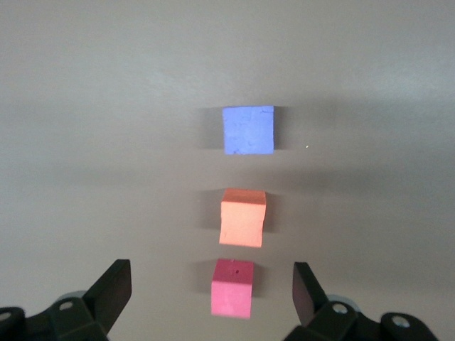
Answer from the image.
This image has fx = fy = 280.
How broad is the orange block @ (x=243, y=217)?
Answer: 0.059 m
The pinkish-red cube @ (x=232, y=287) is how far from the purple cube @ (x=248, y=130)?
Answer: 0.229 m
What's the camera depth reading for the orange block @ (x=243, y=217)?
Answer: 0.371 m
